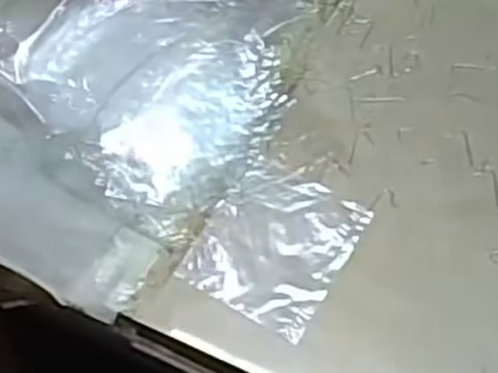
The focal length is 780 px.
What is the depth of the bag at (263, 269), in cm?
46.5
